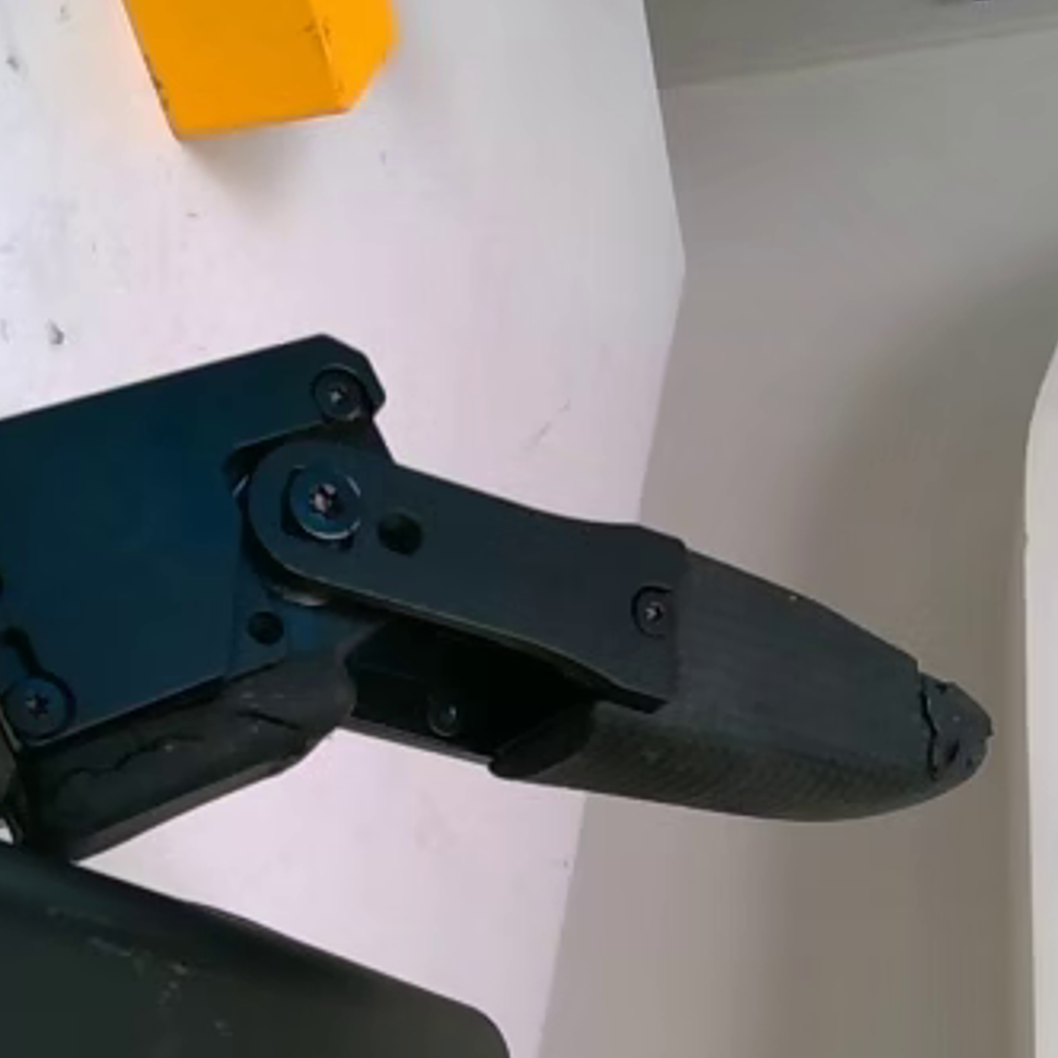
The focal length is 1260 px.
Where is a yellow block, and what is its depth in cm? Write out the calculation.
Position in the image: (253, 27)
Opposite edges: (138, 38), (396, 38)
Apparent size = 396 − 138 = 258 px
True size ≈ 6.7 cm
Distance from the camera = focal length × true size / apparent size = 1260 × 6.7 / 258 = 32.7 cm
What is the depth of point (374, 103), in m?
0.459
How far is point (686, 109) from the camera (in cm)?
180.0
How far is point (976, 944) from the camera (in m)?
0.918
